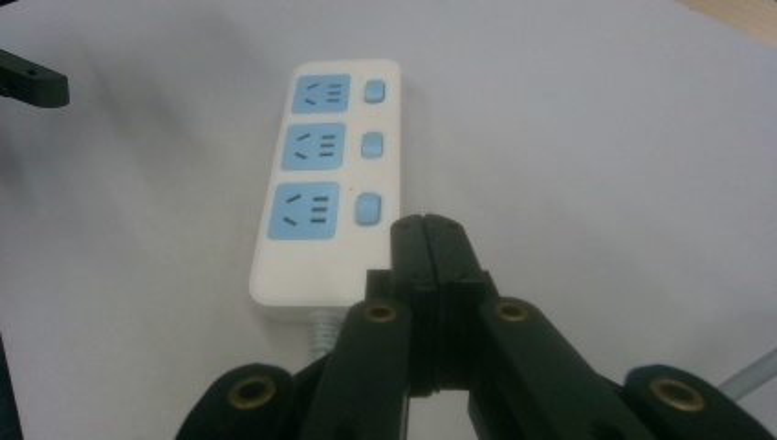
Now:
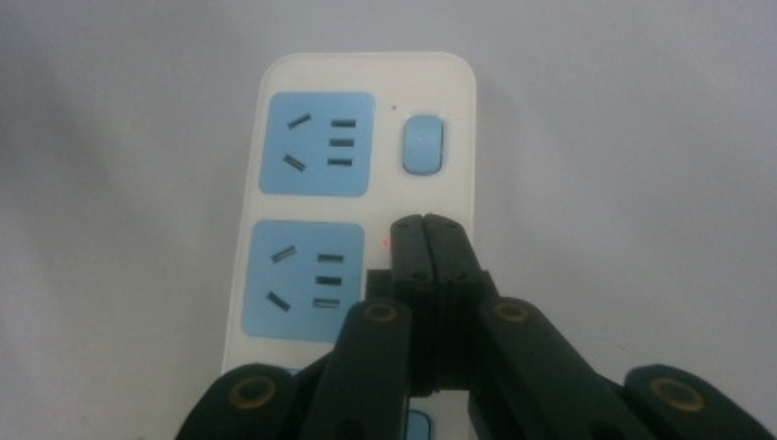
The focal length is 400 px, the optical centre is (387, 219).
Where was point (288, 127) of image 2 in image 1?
[306, 89]
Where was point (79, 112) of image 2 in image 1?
[174, 106]
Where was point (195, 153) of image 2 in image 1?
[245, 122]
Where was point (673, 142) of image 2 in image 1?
[509, 106]
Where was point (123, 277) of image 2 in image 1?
[196, 184]
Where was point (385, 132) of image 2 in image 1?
[356, 88]
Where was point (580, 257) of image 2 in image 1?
[464, 158]
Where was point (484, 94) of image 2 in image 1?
[410, 90]
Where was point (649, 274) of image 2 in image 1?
[502, 163]
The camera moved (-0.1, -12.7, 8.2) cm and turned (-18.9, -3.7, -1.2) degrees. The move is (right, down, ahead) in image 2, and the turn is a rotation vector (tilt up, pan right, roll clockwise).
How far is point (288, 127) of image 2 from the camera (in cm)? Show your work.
In image 1: (306, 89)
Lens distortion: small
Without the rotation = (306, 89) rotated by (18.9, 3.7, 1.2) degrees = (325, -80)
Disparity in y = -80 - 127 = -207 px
Pixels from centre = -80 - 219 = -299 px
Depth = (focal length * move down - pixels from centre * move ahead) / disparity = (400 * (-12.7) - (-299) * 8.2) / (-207) = (-5080 - (-2451.8)) / (-207) = -2628.2 / (-207) = 12.7 cm
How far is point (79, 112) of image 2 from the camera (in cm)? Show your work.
In image 1: (174, 106)
Lens distortion: small
Without the rotation = (174, 106) rotated by (18.9, 3.7, 1.2) degrees = (178, -55)
Disparity in y = -55 - 112 = -167 px
Pixels from centre = -55 - 219 = -274 px
Depth = (focal length * move down - pixels from centre * move ahead) / disparity = (400 * (-12.7) - (-274) * 8.2) / (-167) = (-5080 - (-2246.8)) / (-167) = -2833.2 / (-167) = 17.0 cm
